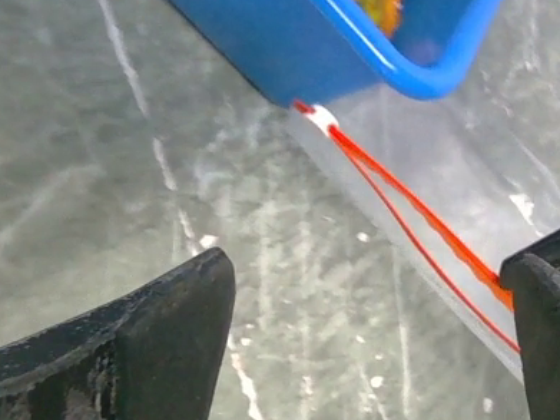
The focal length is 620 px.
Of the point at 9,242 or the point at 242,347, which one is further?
the point at 242,347

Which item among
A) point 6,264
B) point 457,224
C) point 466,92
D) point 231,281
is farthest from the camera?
point 466,92

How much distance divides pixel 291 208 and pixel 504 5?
35.7 cm

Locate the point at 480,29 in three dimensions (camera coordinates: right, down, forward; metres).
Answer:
(0.115, -0.104, 0.340)

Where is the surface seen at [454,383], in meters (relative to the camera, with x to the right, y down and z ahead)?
(0.125, 0.124, 0.432)

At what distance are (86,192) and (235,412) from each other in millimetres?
139

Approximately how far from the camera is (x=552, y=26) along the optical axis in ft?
2.062

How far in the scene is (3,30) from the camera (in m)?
0.334

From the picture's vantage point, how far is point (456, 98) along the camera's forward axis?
51.0 cm

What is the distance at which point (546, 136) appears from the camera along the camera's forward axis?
1.868 feet

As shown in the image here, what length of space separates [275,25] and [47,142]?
12.9 centimetres

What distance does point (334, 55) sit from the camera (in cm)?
32.6

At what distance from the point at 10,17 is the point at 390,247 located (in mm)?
262

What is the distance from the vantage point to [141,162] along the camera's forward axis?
353mm

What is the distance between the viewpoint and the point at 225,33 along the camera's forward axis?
374 millimetres

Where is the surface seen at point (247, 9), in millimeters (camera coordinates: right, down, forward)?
(-17, -109, 342)

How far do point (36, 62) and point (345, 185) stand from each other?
196 millimetres

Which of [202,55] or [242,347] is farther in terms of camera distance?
[202,55]

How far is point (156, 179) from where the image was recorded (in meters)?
0.356

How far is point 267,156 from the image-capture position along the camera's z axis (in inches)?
15.57

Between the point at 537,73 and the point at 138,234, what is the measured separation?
44.0 centimetres

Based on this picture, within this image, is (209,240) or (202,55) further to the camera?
(202,55)

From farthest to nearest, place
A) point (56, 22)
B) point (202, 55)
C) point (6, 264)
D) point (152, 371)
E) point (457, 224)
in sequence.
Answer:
point (457, 224)
point (202, 55)
point (56, 22)
point (6, 264)
point (152, 371)
